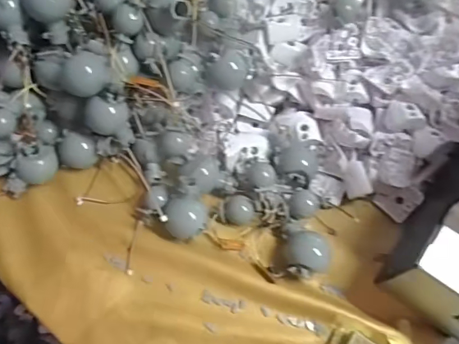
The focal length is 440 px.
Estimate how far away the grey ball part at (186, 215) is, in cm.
37.1
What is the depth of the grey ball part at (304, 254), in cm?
36.5
